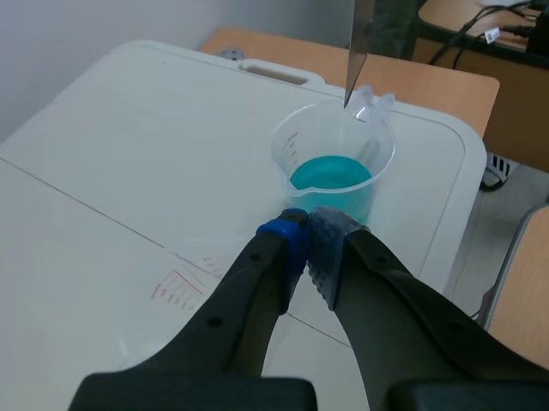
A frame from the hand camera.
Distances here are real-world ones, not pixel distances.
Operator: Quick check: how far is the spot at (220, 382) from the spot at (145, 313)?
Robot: My estimate is 0.270 m.
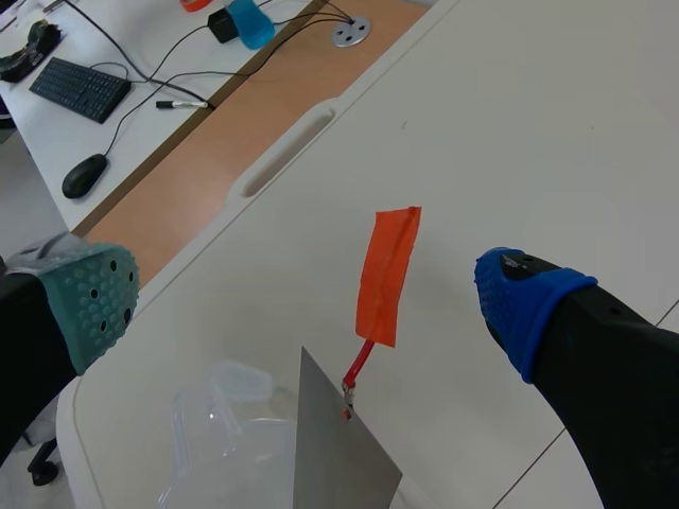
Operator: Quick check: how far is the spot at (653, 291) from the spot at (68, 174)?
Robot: My estimate is 0.937 m.
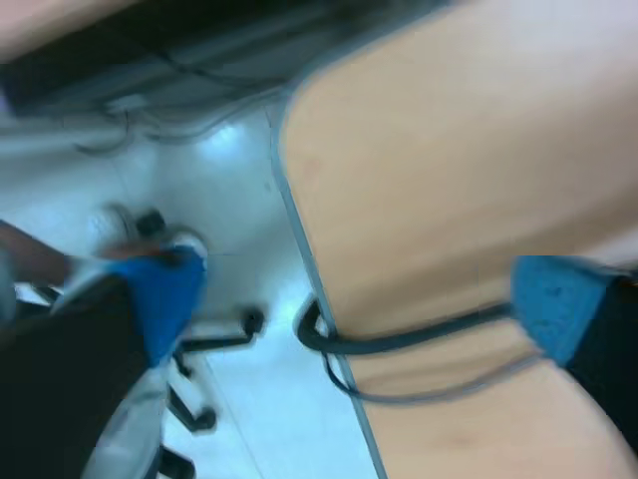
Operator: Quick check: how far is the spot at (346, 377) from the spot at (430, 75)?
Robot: My estimate is 0.221 m.
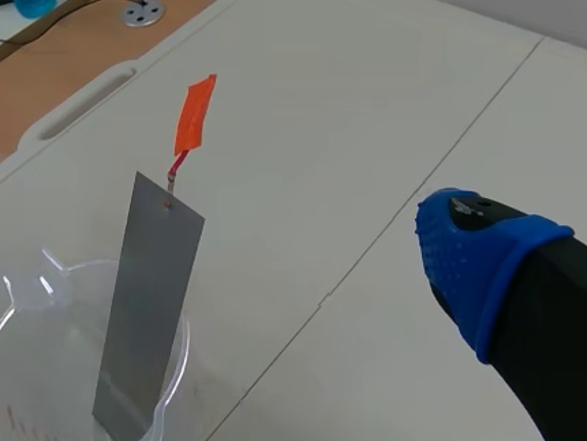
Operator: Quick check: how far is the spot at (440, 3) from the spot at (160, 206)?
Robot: My estimate is 0.365 m.
